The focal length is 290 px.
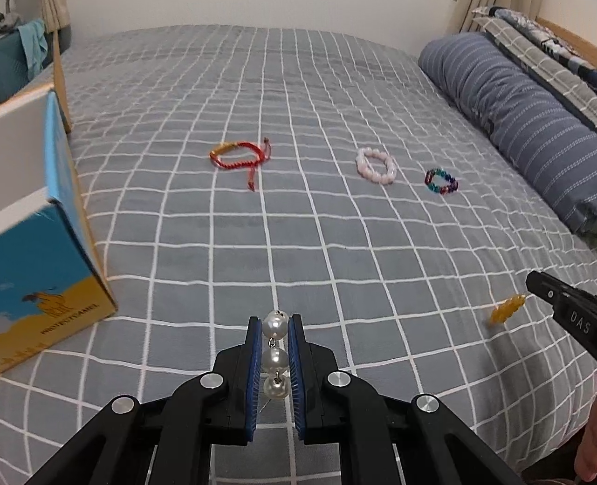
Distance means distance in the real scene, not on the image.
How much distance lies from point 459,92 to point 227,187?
2.806 ft

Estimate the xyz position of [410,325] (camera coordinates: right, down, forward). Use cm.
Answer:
(9.6, 6.8, 22.1)

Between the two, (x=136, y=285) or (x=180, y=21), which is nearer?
(x=136, y=285)

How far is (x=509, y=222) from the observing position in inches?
14.27

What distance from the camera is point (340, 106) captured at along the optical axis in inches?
21.37

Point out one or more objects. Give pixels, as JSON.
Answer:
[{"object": "blue-and-yellow box", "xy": [0, 288]}, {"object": "pearl strand", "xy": [275, 355]}]

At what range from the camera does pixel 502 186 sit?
1.463ft

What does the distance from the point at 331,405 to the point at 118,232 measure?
9.64 inches

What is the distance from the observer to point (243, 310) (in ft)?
0.682

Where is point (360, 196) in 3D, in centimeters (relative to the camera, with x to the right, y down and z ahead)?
(7.0, -5.2, 32.0)

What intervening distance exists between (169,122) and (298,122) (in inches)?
8.17

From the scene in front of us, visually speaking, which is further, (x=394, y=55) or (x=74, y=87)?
(x=394, y=55)

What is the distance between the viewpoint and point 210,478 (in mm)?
121

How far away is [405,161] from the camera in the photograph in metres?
0.413

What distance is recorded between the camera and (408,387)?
0.595 ft

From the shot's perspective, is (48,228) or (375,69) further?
(375,69)

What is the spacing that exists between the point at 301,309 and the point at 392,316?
7.8 cm

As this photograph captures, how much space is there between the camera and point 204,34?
0.788m
